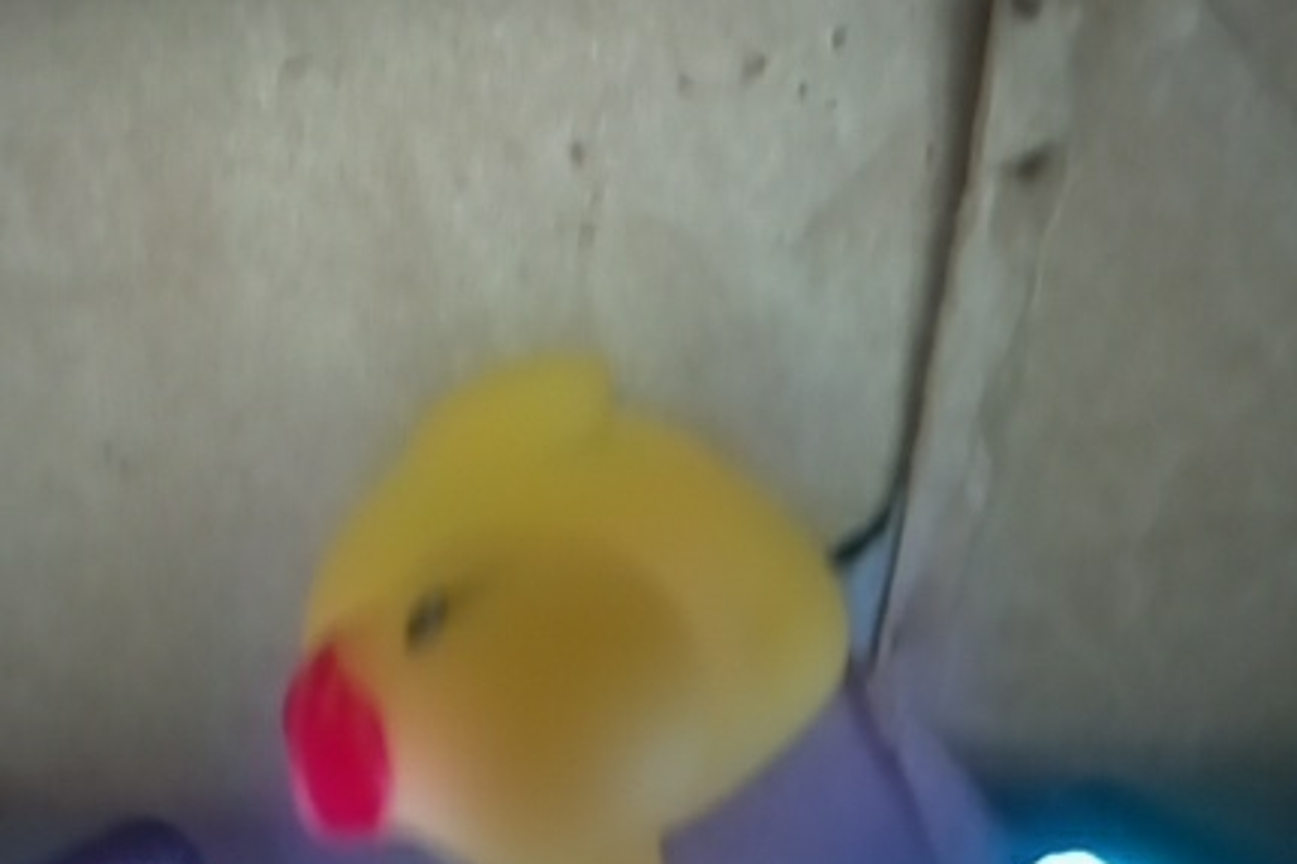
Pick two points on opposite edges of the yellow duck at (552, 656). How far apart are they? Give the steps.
True size ≈ 2.9 cm
Opposite edges: (414, 839), (706, 452)
Size in pixels = √((706 - 414)² + (839 - 452)²) = 485 px
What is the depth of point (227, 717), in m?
0.072
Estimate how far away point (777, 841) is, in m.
0.074
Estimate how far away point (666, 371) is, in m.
0.070
